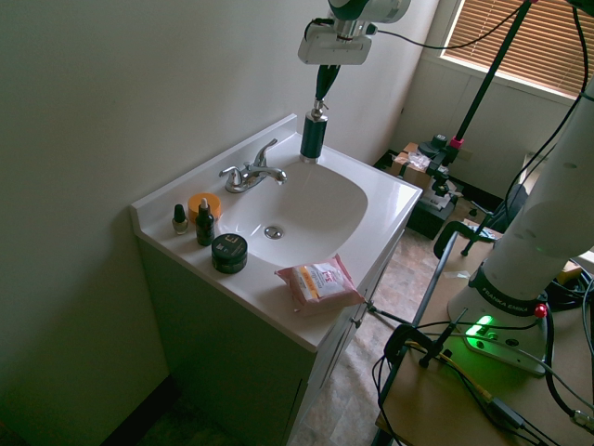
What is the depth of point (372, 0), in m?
0.670
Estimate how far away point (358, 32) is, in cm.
84.0
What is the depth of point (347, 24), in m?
0.813
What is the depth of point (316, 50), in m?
0.840
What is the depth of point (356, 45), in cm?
89.9
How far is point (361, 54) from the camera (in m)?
0.926
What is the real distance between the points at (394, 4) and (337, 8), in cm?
11.9
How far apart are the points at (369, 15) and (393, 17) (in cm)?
6.8
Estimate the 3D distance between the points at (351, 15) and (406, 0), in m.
0.132
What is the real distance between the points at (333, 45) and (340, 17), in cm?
14.8
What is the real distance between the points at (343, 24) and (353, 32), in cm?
2.9
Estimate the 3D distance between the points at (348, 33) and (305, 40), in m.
0.098
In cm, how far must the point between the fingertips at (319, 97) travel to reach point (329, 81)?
5.1
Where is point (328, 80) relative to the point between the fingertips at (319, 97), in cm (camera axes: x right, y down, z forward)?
1.9, -2.8, -4.1
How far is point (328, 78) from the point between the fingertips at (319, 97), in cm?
5.8
